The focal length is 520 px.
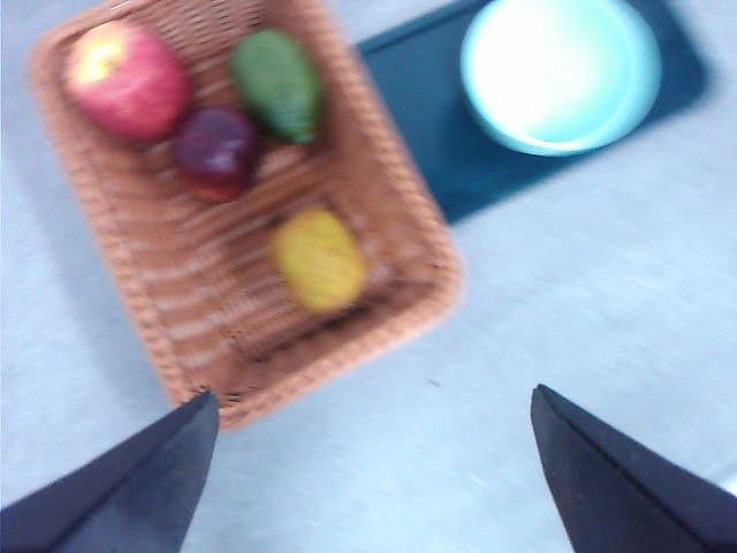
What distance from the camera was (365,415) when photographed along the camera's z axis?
37.6cm

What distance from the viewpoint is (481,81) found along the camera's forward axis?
37.4 cm

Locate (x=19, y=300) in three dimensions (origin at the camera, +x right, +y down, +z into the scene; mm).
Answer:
(-264, 17, 386)

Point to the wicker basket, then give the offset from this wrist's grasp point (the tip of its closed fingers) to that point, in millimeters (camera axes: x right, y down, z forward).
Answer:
(150,300), offset (-143, -15, 206)

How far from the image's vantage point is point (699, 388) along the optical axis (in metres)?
0.381

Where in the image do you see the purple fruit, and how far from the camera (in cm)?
[213,150], 33.6 cm

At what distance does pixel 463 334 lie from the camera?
385mm

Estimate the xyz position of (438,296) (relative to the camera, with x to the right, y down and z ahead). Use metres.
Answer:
(0.038, 0.012, 0.326)

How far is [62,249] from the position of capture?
39.3 centimetres

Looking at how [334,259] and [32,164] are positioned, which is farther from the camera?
[32,164]

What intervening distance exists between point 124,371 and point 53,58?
0.720 ft

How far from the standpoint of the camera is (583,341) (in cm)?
38.6

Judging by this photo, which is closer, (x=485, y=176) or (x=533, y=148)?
(x=533, y=148)

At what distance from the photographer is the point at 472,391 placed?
1.243 ft

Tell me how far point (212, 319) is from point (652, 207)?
339 mm

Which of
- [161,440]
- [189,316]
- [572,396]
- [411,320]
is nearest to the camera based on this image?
[161,440]

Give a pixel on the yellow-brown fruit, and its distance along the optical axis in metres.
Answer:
[318, 260], 0.335 metres

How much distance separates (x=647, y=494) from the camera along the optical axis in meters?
0.078

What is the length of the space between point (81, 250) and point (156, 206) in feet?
0.227

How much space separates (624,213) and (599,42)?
12.6 centimetres
